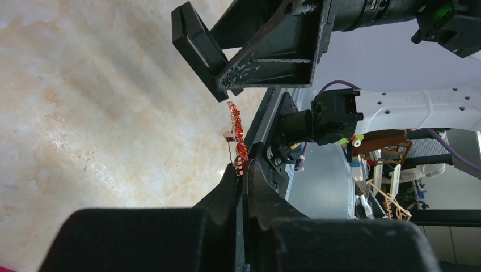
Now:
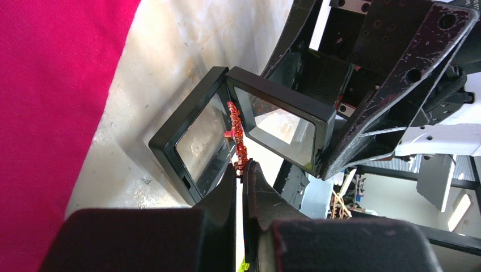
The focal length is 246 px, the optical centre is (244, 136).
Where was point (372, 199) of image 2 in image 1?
[438, 192]
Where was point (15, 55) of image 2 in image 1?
out of view
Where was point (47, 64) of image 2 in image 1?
out of view
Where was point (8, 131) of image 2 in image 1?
out of view
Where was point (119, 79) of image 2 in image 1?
out of view
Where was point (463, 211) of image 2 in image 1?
out of view
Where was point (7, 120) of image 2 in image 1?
out of view
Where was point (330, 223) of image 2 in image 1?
on the gripper
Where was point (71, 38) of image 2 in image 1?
out of view
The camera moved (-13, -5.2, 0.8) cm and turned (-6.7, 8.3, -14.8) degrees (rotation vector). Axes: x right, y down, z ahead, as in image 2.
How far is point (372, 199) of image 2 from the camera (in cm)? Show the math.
Same point in image 1: (438, 192)
Lens distortion: small
Corrected for the turn = (438, 192) rotated by (6.7, -8.3, 14.8) degrees = (368, 197)
Disparity in x = 368 − 372 = -4 px, too small to triangulate
Depth ≈ 470.0 cm
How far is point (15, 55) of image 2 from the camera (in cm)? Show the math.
Same point in image 1: out of view, so can't triangulate
Depth ≈ 7.5 cm
